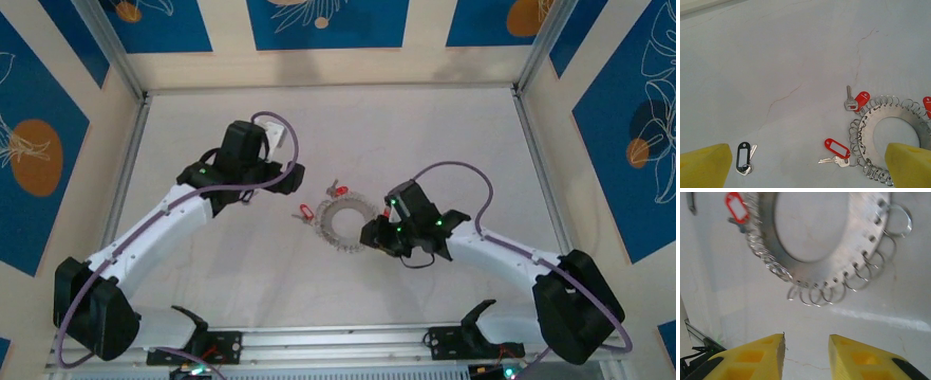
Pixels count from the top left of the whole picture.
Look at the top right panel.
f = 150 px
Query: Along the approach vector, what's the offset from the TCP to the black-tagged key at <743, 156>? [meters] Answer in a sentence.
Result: The axial distance from the jaws to the black-tagged key at <743, 156> is 0.124 meters.
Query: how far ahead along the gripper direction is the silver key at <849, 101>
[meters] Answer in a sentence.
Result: The gripper's remaining advance to be level with the silver key at <849, 101> is 0.201 meters.
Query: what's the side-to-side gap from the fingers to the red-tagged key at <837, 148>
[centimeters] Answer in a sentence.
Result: The left/right displacement of the red-tagged key at <837, 148> relative to the tool tip is 5.3 centimeters to the right.
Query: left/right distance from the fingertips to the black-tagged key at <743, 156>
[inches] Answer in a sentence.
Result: Laterally, the black-tagged key at <743, 156> lies away from the gripper tips by 4.4 inches to the left.
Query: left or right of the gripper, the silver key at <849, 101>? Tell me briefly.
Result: The silver key at <849, 101> lies to the gripper's right.
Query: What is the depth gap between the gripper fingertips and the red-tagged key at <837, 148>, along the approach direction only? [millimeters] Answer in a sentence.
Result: Moving straight along its axis, the tool tip reaches the level of the red-tagged key at <837, 148> after 136 millimeters.
